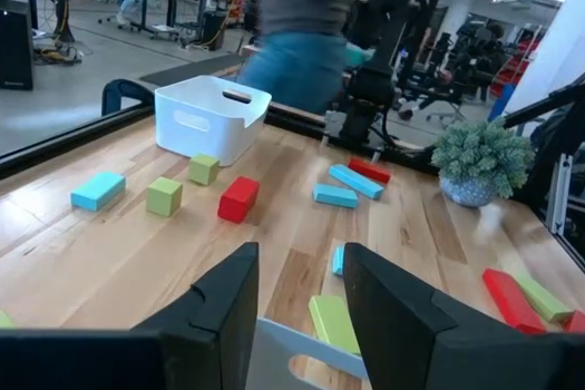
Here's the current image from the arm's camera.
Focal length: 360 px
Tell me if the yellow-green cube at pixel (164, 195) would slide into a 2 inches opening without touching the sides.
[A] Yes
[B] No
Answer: A
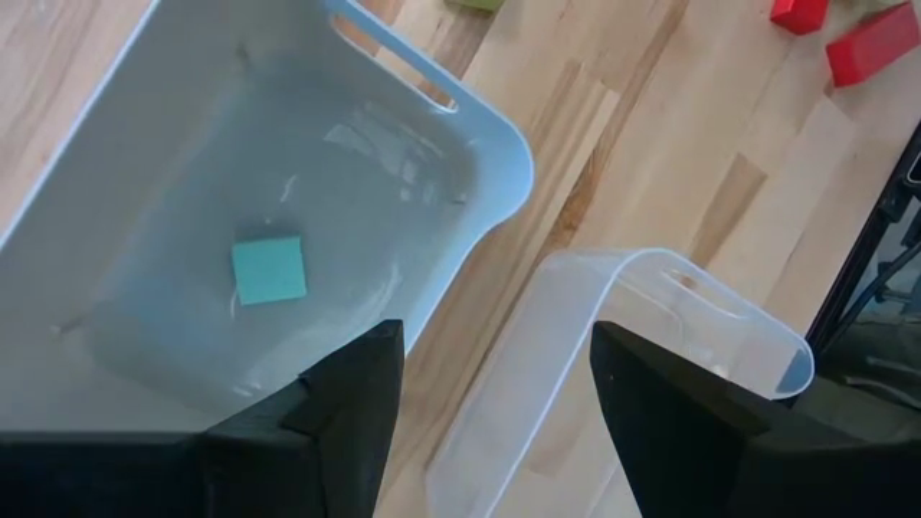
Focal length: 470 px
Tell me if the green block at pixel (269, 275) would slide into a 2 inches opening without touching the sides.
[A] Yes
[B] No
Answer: A
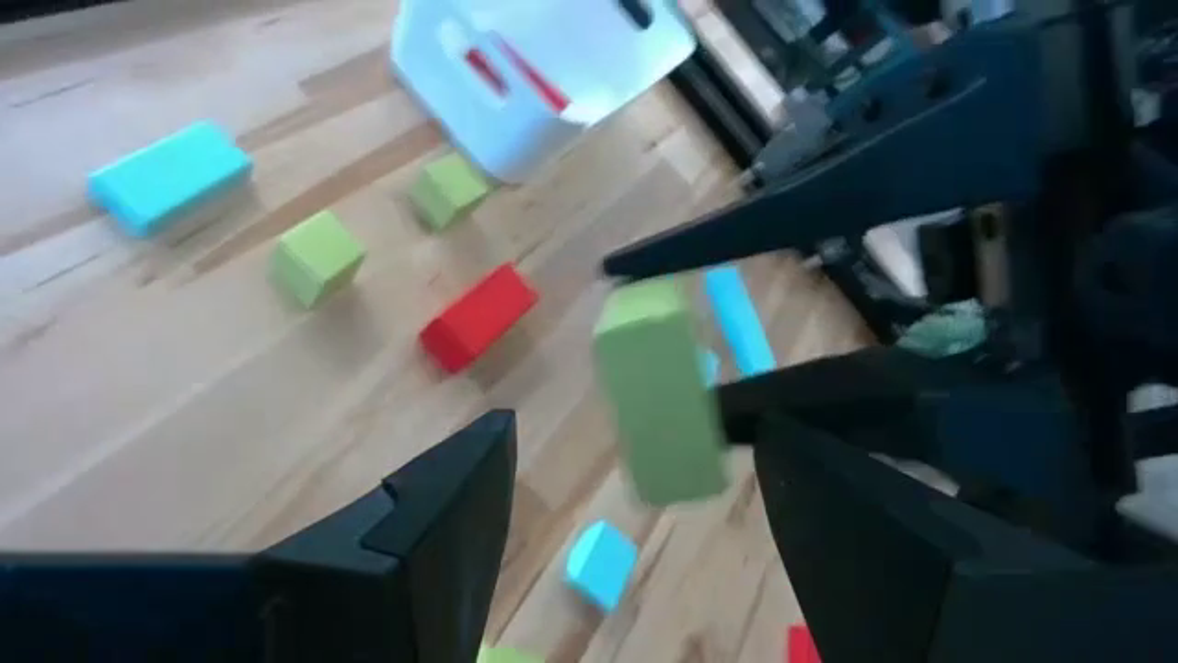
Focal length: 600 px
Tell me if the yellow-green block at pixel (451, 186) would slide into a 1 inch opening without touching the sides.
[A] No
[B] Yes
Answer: A
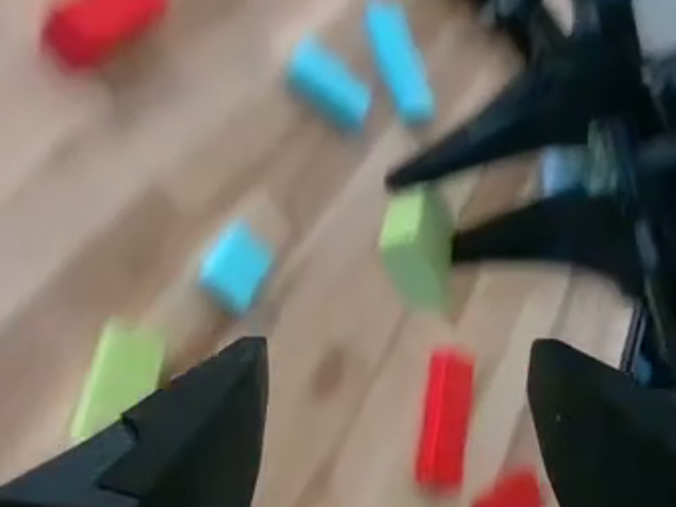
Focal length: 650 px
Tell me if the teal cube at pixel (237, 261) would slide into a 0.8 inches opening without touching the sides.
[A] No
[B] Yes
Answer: A
